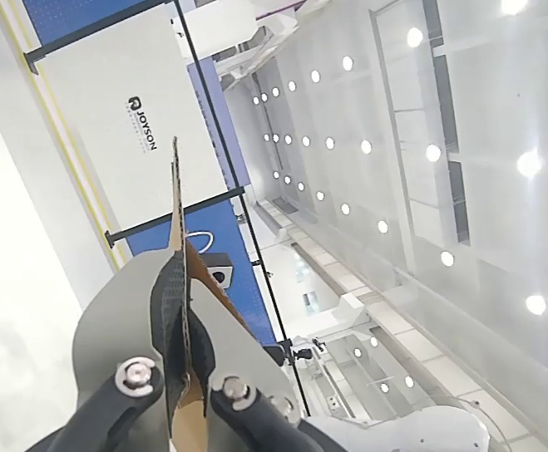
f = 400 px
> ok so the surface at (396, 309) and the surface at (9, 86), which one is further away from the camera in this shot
surface at (396, 309)
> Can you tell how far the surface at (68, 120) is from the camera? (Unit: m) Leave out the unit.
2.90
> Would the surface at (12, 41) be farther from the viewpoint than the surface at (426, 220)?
no
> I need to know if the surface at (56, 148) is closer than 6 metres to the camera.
yes
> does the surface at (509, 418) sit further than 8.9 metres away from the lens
no
